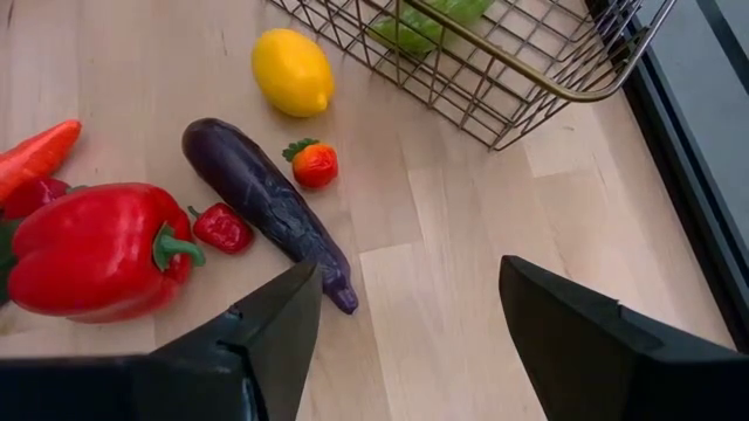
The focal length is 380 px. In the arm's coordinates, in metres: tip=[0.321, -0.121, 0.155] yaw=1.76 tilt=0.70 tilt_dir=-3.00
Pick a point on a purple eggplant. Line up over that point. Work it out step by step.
Purple eggplant: at (265, 205)
Going straight down, the gripper lands at: (381, 314)
Offset right in the image ≈ -0.076 m
Offset up in the image ≈ 0.064 m
Image right, in the arm's axes = (cos(yaw), sin(yaw)) = (cos(1.76), sin(1.76)) = (-0.188, 0.982)
Image up, in the arm's axes = (-sin(yaw), cos(yaw)) = (-0.982, -0.188)
Move = offset right × image right + offset up × image up = -0.076 × (-0.188, 0.982) + 0.064 × (-0.982, -0.188) = (-0.049, -0.087) m
New position = tip + move = (0.321, -0.121) + (-0.049, -0.087) = (0.272, -0.208) m
Distance to move = √((-0.049)² + (-0.087)²) = 0.100 m
Lined up before the move (within 0.02 m)? 0.100 ≥ 0.02, so no
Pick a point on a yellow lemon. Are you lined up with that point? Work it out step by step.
Yellow lemon: at (293, 71)
Going straight down, the gripper lands at: (381, 314)
Offset right in the image ≈ -0.062 m
Offset up in the image ≈ 0.158 m
Image right, in the arm's axes = (cos(yaw), sin(yaw)) = (cos(1.76), sin(1.76)) = (-0.188, 0.982)
Image up, in the arm's axes = (-sin(yaw), cos(yaw)) = (-0.982, -0.188)
Move = offset right × image right + offset up × image up = -0.062 × (-0.188, 0.982) + 0.158 × (-0.982, -0.188) = (-0.143, -0.091) m
New position = tip + move = (0.321, -0.121) + (-0.143, -0.091) = (0.178, -0.212) m
Distance to move = √((-0.143)² + (-0.091)²) = 0.169 m
Lined up (within 0.02 m)? 0.169 ≥ 0.02, so no
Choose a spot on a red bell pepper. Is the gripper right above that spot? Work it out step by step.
Red bell pepper: at (100, 248)
Going straight down, the gripper lands at: (381, 314)
Offset right in the image ≈ -0.150 m
Offset up in the image ≈ 0.028 m
Image right, in the arm's axes = (cos(yaw), sin(yaw)) = (cos(1.76), sin(1.76)) = (-0.188, 0.982)
Image up, in the arm's axes = (-sin(yaw), cos(yaw)) = (-0.982, -0.188)
Move = offset right × image right + offset up × image up = -0.150 × (-0.188, 0.982) + 0.028 × (-0.982, -0.188) = (0.001, -0.153) m
New position = tip + move = (0.321, -0.121) + (0.001, -0.153) = (0.322, -0.274) m
Distance to move = √(0.001² + (-0.153)²) = 0.153 m
Lined up (within 0.02 m)? 0.153 ≥ 0.02, so no
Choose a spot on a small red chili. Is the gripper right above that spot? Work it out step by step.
Small red chili: at (221, 228)
Going straight down, the gripper lands at: (381, 314)
Offset right in the image ≈ -0.107 m
Offset up in the image ≈ 0.053 m
Image right, in the arm's axes = (cos(yaw), sin(yaw)) = (cos(1.76), sin(1.76)) = (-0.188, 0.982)
Image up, in the arm's axes = (-sin(yaw), cos(yaw)) = (-0.982, -0.188)
Move = offset right × image right + offset up × image up = -0.107 × (-0.188, 0.982) + 0.053 × (-0.982, -0.188) = (-0.032, -0.115) m
New position = tip + move = (0.321, -0.121) + (-0.032, -0.115) = (0.289, -0.236) m
Distance to move = √((-0.032)² + (-0.115)²) = 0.119 m
Lined up (within 0.02 m)? 0.119 ≥ 0.02, so no
